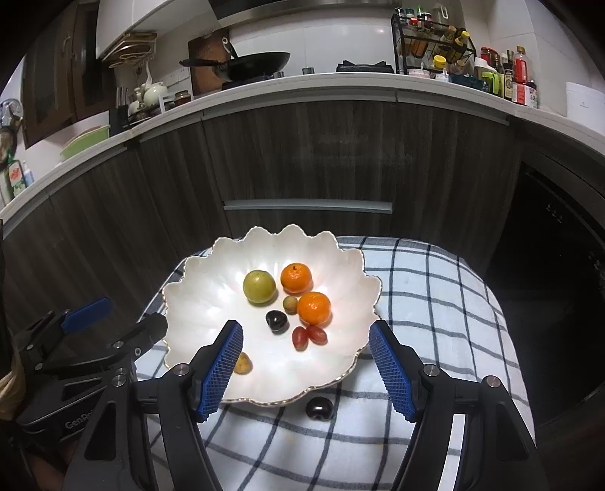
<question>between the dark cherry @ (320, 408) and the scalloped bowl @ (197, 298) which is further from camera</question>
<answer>It's the scalloped bowl.</answer>
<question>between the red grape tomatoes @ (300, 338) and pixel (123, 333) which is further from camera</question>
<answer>It's the red grape tomatoes @ (300, 338).</answer>
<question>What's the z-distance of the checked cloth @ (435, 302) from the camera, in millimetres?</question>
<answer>That's 305 millimetres.</answer>
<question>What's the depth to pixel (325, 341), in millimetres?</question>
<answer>That's 279 millimetres.</answer>
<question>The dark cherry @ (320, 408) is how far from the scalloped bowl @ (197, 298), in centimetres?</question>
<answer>23.2 centimetres or so.</answer>
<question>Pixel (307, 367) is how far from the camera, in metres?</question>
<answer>Maybe 0.251 metres.</answer>
